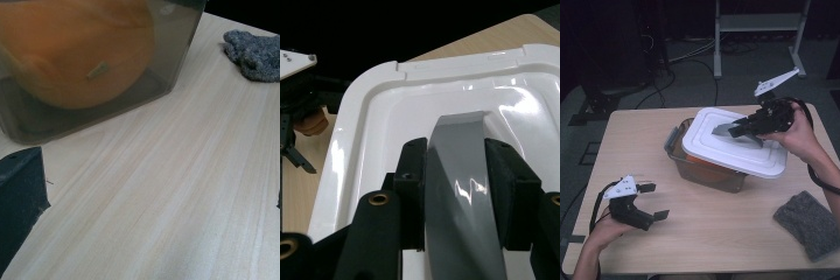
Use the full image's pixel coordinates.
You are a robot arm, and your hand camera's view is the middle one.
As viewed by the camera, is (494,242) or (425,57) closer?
(494,242)

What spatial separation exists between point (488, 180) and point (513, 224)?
0.050 ft

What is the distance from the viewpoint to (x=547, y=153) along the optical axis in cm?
13.4

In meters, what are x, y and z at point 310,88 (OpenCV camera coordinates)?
(-0.145, -0.069, 0.342)

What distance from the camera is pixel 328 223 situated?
114mm

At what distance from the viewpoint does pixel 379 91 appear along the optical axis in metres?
0.180

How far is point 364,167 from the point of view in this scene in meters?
0.153

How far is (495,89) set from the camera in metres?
0.167

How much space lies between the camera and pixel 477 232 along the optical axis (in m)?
0.072

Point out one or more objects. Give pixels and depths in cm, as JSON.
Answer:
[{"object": "grey handle", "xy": [462, 186], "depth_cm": 8.1}]

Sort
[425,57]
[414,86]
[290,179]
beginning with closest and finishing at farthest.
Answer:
[414,86] < [290,179] < [425,57]

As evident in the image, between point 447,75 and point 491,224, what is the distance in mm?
123

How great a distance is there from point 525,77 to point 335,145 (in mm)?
131

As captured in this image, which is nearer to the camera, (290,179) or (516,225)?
(516,225)

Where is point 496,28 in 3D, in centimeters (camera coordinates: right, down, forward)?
(17.4, -25.3, 56.7)

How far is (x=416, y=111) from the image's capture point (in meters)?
0.169

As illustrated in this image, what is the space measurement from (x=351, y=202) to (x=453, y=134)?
0.070m

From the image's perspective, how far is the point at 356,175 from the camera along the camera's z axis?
0.483ft
